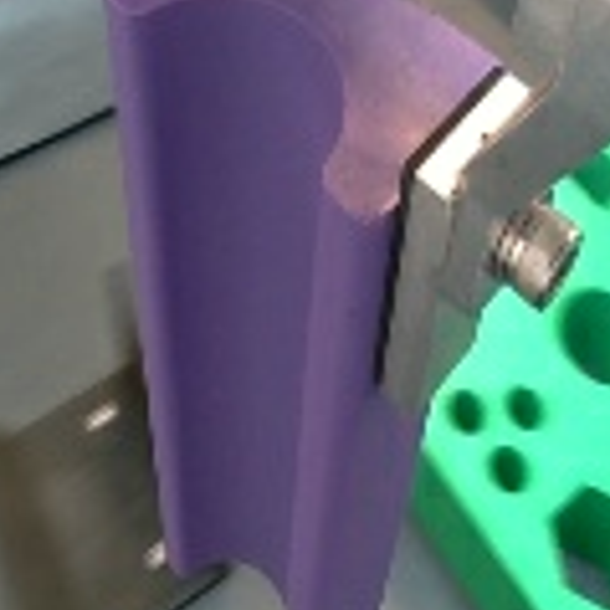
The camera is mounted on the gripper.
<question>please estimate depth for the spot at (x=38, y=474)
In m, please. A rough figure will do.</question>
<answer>Close to 0.44 m.</answer>
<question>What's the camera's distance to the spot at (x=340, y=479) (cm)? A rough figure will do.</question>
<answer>Its depth is about 15 cm.</answer>
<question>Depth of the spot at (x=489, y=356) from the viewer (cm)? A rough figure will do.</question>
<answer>The spot at (x=489, y=356) sits about 45 cm away.</answer>
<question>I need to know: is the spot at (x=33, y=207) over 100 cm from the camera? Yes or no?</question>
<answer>No.</answer>
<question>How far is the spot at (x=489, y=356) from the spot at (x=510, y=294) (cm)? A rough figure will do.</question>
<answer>I'd say 4 cm.</answer>
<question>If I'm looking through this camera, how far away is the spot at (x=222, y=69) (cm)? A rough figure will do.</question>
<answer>Roughly 14 cm.</answer>
